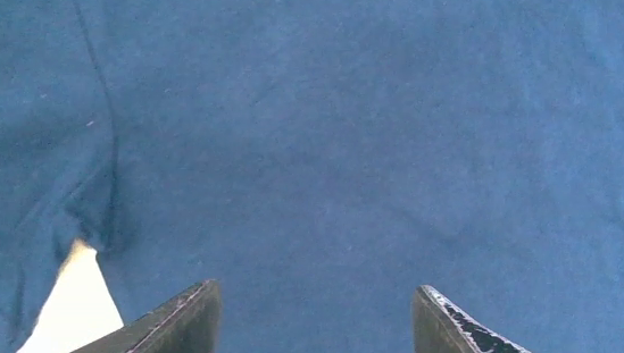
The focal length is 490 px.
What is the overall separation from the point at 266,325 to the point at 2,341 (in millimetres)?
118

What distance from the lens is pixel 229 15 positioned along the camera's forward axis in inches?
8.95

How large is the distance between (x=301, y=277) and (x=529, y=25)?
6.81 inches

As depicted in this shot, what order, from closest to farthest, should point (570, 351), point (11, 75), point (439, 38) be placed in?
1. point (11, 75)
2. point (439, 38)
3. point (570, 351)

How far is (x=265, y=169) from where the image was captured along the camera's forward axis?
0.771 ft

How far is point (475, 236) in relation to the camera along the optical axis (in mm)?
254

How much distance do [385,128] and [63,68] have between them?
0.482ft

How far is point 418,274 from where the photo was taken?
0.821 feet

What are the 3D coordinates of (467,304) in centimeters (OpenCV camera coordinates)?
(8.4, 6.9, 25.6)

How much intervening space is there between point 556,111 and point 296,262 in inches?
6.25

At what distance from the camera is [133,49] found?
0.223 meters

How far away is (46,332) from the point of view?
226mm

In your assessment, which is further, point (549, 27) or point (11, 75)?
point (549, 27)

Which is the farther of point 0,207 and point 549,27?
point 549,27

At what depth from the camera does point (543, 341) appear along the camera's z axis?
0.264 meters

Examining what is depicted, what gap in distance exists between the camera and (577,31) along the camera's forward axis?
0.255 m

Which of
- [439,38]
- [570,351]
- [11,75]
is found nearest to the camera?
[11,75]

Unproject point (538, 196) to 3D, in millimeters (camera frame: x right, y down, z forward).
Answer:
(122, 11, 258)

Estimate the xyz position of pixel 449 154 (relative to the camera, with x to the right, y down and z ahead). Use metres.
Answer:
(0.070, -0.011, 0.248)

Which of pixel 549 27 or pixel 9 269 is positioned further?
pixel 549 27

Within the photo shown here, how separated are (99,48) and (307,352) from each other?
17.2 cm

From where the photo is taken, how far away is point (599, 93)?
0.852 ft

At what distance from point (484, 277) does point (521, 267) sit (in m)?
0.022
